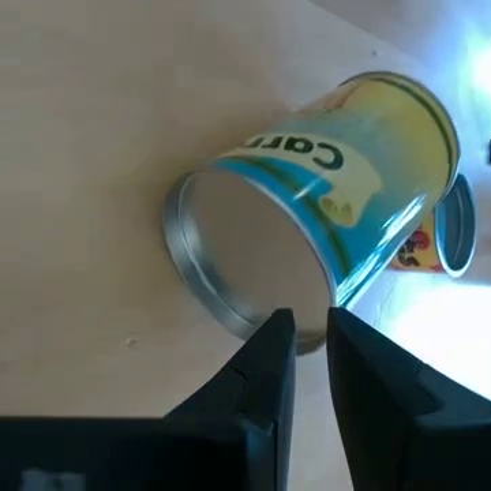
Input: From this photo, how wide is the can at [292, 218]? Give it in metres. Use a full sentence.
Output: To grasp the can at [292, 218], the gripper must open about 0.057 m.
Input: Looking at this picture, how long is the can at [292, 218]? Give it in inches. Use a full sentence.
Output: The overall length of the can at [292, 218] works out to 4.5 in.
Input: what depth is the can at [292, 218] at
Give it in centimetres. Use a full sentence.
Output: The depth of the can at [292, 218] is 11.3 cm.
